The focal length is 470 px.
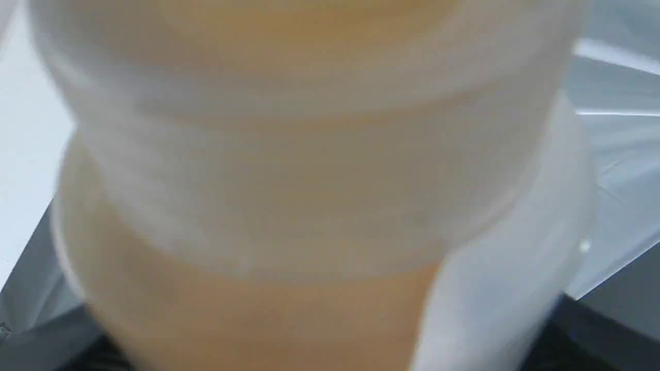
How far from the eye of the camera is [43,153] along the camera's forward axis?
1.599 ft

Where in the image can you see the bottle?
(309, 196)
